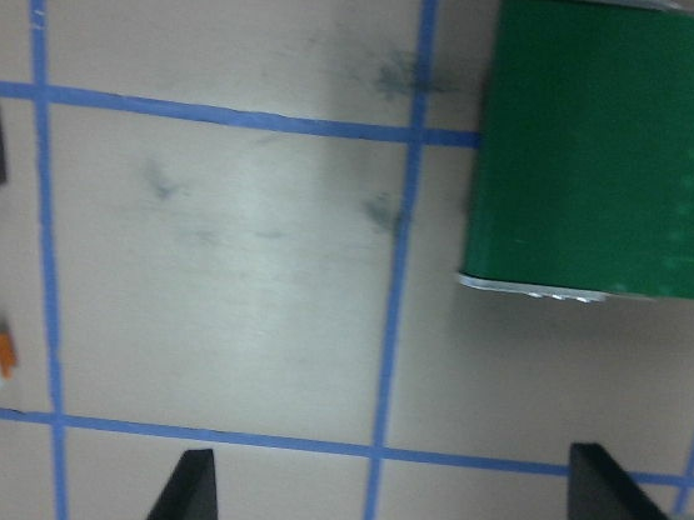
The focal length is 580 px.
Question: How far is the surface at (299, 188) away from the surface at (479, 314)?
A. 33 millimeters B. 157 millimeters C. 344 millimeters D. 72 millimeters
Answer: B

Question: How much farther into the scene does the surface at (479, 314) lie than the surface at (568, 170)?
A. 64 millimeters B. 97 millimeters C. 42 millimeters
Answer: B

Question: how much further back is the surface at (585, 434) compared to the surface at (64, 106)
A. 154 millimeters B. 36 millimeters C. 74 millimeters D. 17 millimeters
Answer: C

